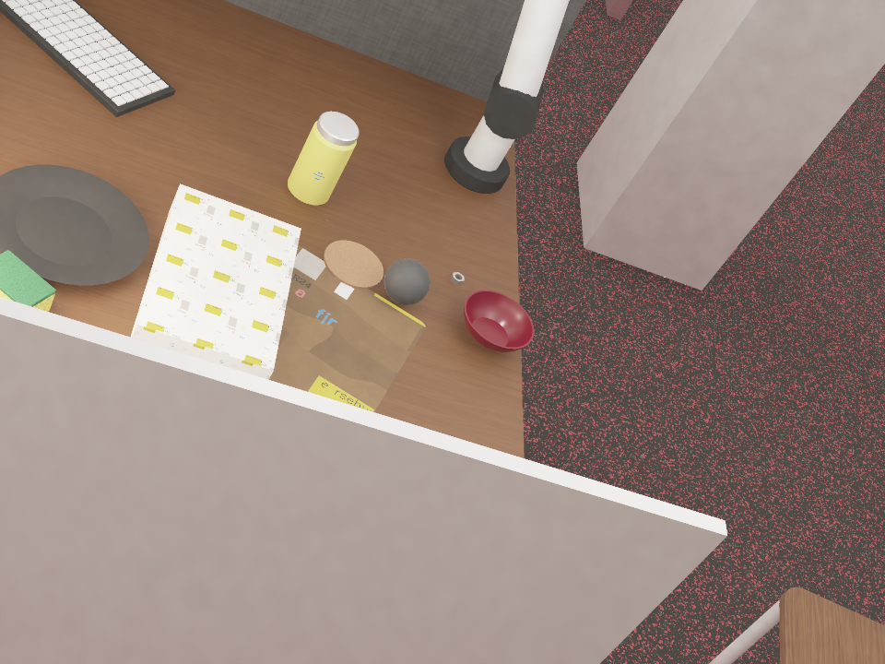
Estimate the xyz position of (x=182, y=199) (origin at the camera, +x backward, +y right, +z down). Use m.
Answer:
(-1.978, -0.378, -0.192)

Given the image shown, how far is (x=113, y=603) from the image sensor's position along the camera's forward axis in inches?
60.70

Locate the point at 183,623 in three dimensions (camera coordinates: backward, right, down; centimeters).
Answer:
(-156.8, -29.8, 33.6)

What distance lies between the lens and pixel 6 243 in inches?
72.63

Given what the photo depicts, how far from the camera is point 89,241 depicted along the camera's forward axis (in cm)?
192.5

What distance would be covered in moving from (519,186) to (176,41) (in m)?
1.58

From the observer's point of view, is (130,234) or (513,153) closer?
(130,234)

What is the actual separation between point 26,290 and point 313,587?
580 mm

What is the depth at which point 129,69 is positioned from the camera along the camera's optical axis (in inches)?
86.35

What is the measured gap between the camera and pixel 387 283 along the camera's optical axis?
2.08 m

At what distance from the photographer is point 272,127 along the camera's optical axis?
227.7cm

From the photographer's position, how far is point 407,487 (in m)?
1.38

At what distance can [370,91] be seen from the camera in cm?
246.6

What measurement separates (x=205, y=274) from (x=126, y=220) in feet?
0.54

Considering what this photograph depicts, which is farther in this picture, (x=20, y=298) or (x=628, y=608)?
(x=20, y=298)

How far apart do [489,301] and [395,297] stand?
17.6 cm

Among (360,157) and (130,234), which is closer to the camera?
(130,234)
